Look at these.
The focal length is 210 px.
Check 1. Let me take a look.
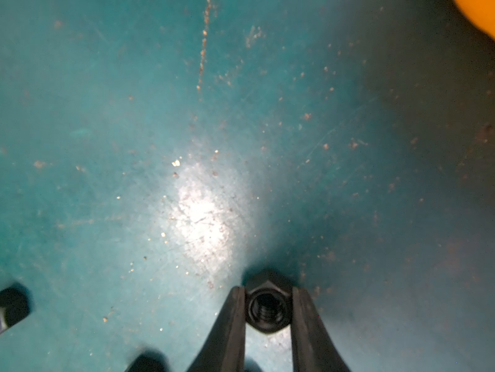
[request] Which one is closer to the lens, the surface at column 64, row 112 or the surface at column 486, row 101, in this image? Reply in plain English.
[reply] I'd say the surface at column 486, row 101.
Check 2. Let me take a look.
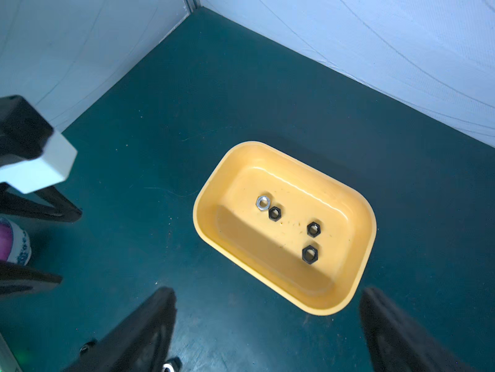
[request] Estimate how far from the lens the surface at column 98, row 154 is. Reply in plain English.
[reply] Maybe 46.2cm.
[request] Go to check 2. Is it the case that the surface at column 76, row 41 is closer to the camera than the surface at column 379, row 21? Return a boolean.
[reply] False
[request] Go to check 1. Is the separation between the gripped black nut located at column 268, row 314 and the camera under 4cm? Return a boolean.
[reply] False
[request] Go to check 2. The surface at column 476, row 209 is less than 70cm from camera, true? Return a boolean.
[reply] True
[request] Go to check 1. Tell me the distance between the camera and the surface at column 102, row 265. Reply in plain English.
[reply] I'd estimate 11.0cm.
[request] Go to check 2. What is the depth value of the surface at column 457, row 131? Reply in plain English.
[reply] The surface at column 457, row 131 sits about 37.3cm away.
